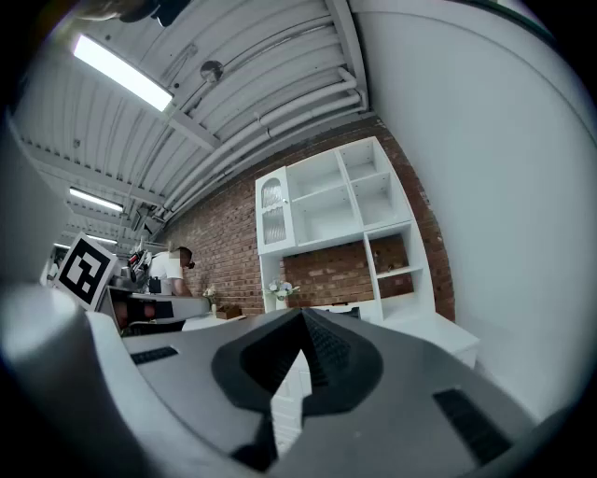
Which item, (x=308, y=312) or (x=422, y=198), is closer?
(x=308, y=312)

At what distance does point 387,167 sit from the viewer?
74.3 cm

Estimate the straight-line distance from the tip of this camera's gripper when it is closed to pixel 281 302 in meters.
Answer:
0.867

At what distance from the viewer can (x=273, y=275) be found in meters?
1.032

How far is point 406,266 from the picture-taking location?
2.741 ft

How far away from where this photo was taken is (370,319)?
70.5cm

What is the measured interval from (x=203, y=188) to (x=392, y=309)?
2.640 meters

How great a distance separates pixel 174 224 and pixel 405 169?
3.969 metres

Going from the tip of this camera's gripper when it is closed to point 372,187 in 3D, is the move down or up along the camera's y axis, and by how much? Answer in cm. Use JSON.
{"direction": "up", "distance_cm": 41.0}

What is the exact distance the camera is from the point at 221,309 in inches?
49.20

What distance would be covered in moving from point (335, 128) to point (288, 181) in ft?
3.120

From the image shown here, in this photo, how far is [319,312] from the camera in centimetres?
9.7

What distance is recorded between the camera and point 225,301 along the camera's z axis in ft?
4.704

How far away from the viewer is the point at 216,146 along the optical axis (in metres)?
1.411

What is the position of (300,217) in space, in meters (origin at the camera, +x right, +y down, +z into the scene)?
(0.000, -0.169, 1.055)

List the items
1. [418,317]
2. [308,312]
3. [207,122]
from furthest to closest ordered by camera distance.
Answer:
[207,122]
[418,317]
[308,312]

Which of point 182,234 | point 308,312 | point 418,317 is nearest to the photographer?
point 308,312

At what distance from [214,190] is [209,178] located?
0.936 feet

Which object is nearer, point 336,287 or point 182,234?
point 336,287

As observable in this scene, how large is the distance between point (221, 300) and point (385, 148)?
2.322 m

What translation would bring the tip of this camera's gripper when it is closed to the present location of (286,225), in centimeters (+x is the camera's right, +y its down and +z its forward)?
(-8.3, -14.9, 79.6)

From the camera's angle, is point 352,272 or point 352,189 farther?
point 352,272

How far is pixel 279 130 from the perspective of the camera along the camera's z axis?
4.078 feet

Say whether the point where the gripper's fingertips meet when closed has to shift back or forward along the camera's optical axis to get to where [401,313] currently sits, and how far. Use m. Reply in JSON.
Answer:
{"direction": "forward", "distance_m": 0.532}

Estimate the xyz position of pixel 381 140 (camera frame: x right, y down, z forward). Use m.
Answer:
(0.752, -0.936, 1.054)

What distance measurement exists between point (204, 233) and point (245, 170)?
1.088 m

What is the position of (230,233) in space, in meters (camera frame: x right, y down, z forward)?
(-0.831, -0.077, 1.574)
